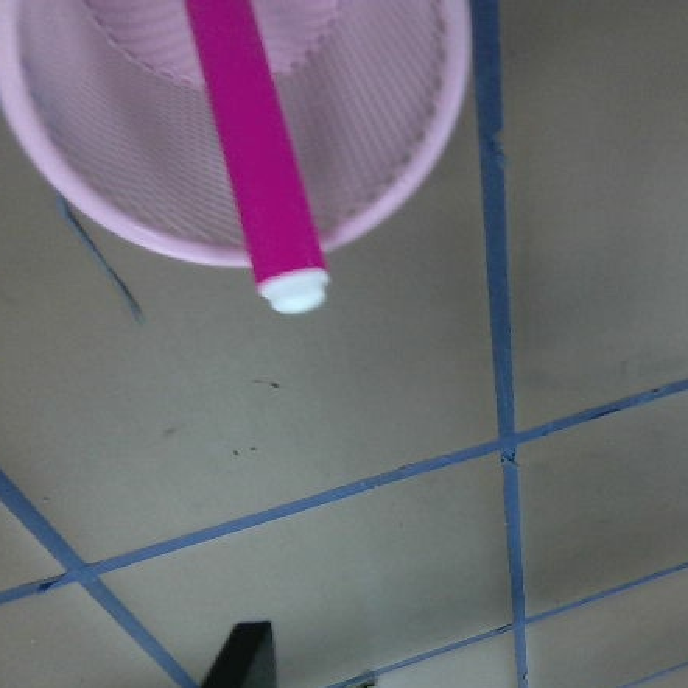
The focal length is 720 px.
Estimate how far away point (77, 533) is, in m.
0.360
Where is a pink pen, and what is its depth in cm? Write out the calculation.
Location: (268, 190)
Edge pixels: (227, 161), (291, 143)
Size in the image = √((291 − 227)² + (161 − 143)²) = 66 px
True size ≈ 1.4 cm
Depth = focal length × true size / size in the image = 720 × 1.4 / 66 = 15.3 cm
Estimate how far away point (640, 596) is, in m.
0.616
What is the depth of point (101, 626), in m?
0.421
